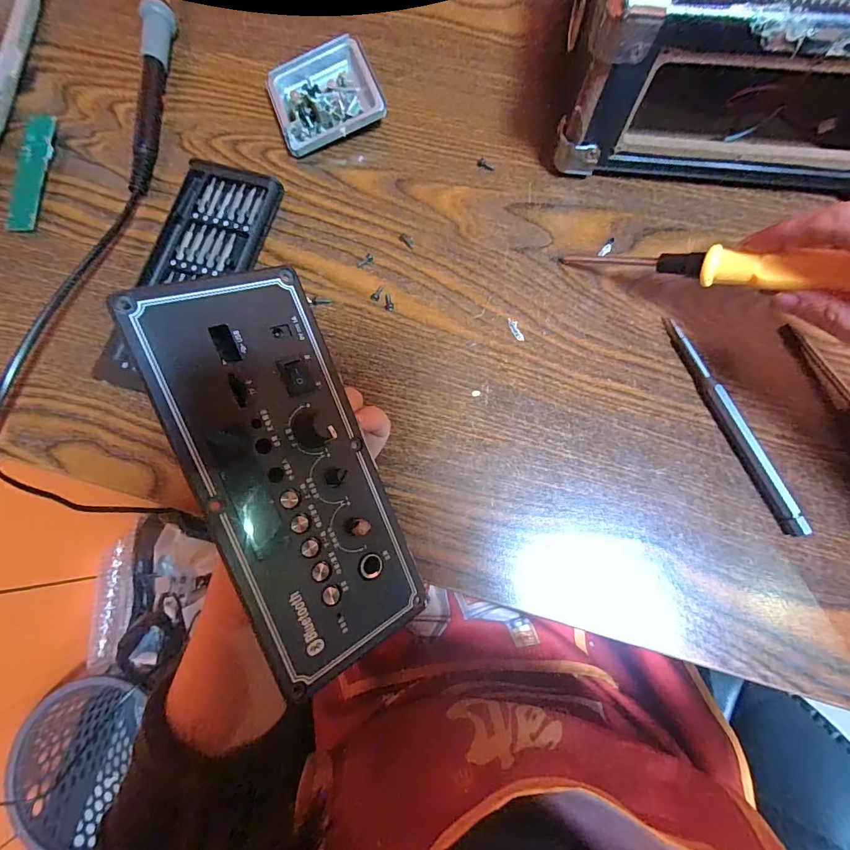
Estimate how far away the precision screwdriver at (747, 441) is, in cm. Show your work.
Edges: (667, 318), (802, 536)
Actual size across the view ~ 14.8 cm
Apparent size = sqrt((802 - 667)**2 + (536 - 318)**2) = 256 px
Focal length ~ 420 px
Distance = focal length * actual size / apparent size = 420 * 14.8 / 256 = 24.3 cm
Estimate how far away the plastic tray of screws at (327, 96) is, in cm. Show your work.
Edges: (276, 118), (373, 73)
Actual size across the view ~ 7.3 cm
Apparent size = sqrt((373 - 276)**2 + (118 - 73)**2) = 107 px
Distance = focal length * actual size / apparent size = 420 * 7.3 / 107 = 28.7 cm
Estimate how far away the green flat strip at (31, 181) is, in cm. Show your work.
Edges: (44, 114), (16, 233)
Actual size across the view ~ 8.3 cm
Apparent size = sqrt((44 - 16)**2 + (233 - 114)**2) = 122 px
Distance = focal length * actual size / apparent size = 420 * 8.3 / 122 = 28.6 cm
